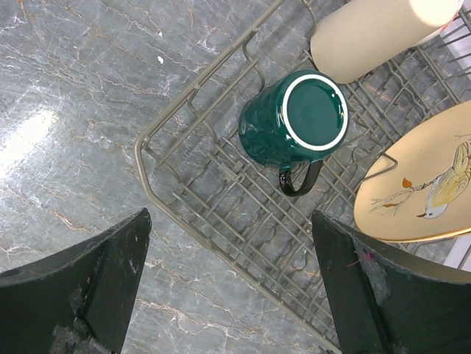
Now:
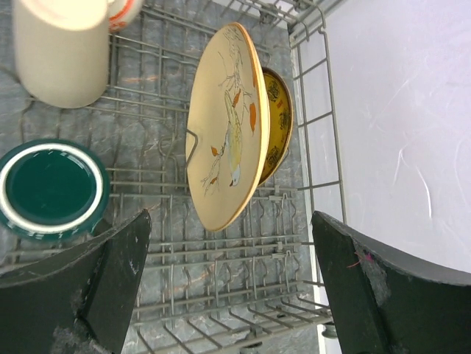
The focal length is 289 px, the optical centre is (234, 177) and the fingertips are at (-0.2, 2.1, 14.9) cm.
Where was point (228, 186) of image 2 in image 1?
[414, 215]
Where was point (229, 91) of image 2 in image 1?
[469, 145]
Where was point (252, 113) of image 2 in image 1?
out of view
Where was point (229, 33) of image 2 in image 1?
out of view
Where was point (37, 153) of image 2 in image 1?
[321, 83]
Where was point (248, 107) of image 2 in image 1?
out of view
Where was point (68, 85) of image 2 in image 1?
[351, 58]
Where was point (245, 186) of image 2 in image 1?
[451, 223]
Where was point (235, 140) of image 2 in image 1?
[454, 184]
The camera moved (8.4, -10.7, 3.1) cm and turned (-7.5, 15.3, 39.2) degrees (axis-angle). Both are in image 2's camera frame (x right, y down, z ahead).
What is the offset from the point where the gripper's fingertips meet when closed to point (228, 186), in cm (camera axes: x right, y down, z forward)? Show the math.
Same point in image 1: (414, 215)
Lens distortion: small
Corrected for the turn = (414, 215) rotated by (7.5, -15.3, -39.2) degrees = (301, 91)
Disparity in y = 91 - 186 = -95 px
Pixels from centre = 91 - 177 = -86 px
Depth = (focal length * move down - pixels from centre * move ahead) / disparity = (289 * (-10.7) - (-86) * 3.1) / (-95) = (-3092.3 - (-266.6)) / (-95) = -2825.7 / (-95) = 29.7 cm
Right of the camera = (x - centre x) * depth / focal length = (228 - 234) * 29.7 / 289 = -0.6 cm
Down from the camera = (y - centre y) * depth / focal length = (186 - 177) * 29.7 / 289 = 0.9 cm
Offset = (right, down, depth) - fingertips = (-0.6, 0.9, 29.7) - (-0.2, 2.1, 14.9) = (-0.4, -1.2, 14.8) cm
If I closed now, would that point be between the fingertips? no
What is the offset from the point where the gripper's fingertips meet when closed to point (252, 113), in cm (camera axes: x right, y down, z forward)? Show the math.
Same point in image 1: out of view, so can't triangulate
Depth ≈ 25.3 cm
Right of the camera = (x - centre x) * depth / focal length = (252 - 234) * 25.3 / 289 = 1.6 cm
Down from the camera = (y - centre y) * depth / focal length = (113 - 177) * 25.3 / 289 = -5.6 cm
Offset = (right, down, depth) - fingertips = (1.6, -5.6, 25.3) - (-0.2, 2.1, 14.9) = (1.8, -7.7, 10.4) cm
If I closed now, would that point be between the fingertips? no
